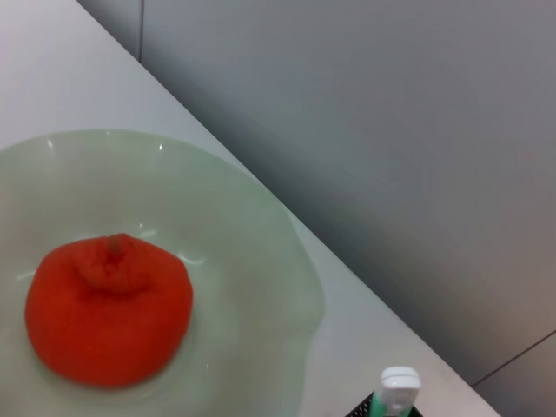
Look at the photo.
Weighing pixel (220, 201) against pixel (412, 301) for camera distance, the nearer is pixel (220, 201).
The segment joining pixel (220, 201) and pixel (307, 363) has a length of 116 millimetres.
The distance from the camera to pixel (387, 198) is 363 millimetres.
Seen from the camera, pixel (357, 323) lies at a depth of 354 millimetres.
